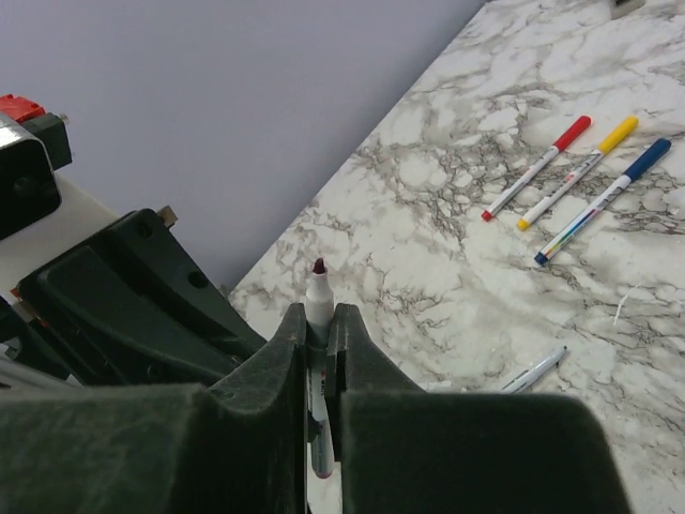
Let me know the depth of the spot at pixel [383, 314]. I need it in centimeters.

46.6

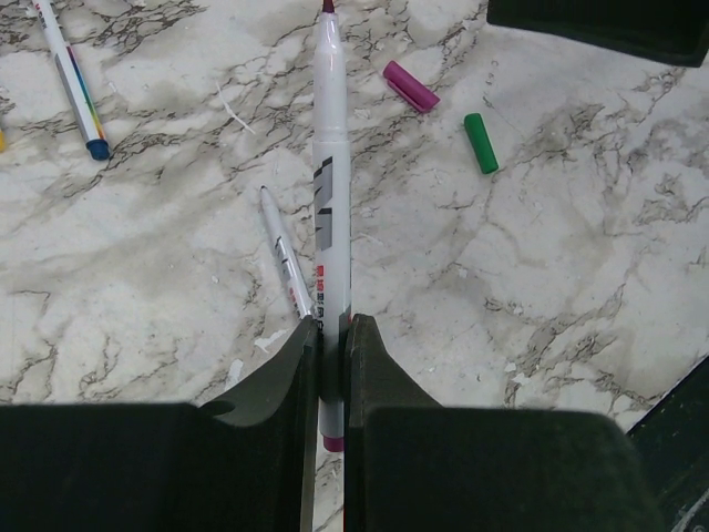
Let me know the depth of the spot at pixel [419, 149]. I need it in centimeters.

29.1

